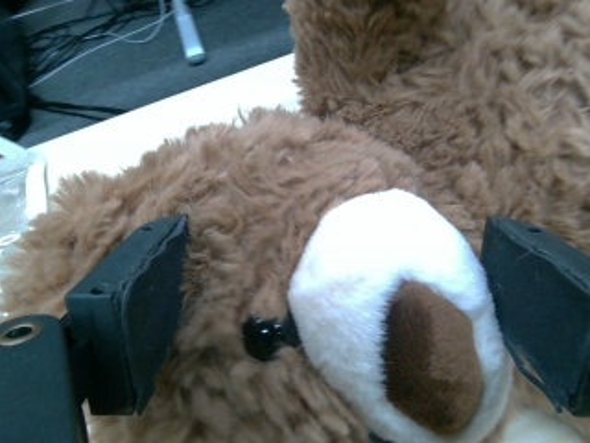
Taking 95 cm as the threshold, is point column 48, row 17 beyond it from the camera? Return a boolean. True
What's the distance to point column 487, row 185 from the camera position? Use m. 0.135
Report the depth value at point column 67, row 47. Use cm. 175.8
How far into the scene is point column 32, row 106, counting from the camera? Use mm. 1510
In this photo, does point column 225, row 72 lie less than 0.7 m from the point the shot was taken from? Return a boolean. False
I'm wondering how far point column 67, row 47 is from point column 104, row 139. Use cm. 182.9
